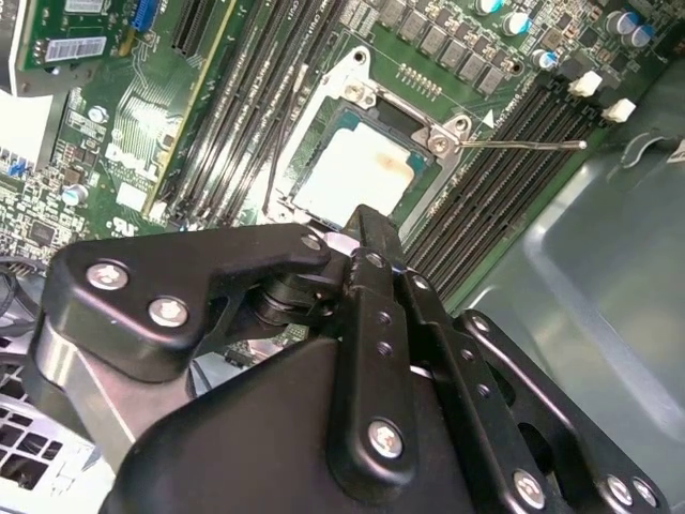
farther target (pixel (597, 171), pixel (375, 231)) = pixel (597, 171)
pixel (384, 220) distance from lens (cm) = 16.4
pixel (183, 157) distance from lens (cm) = 19.7
farther from viewpoint pixel (659, 151) vs pixel (99, 227) = pixel (99, 227)
camera range to pixel (389, 159) (cm) = 20.1
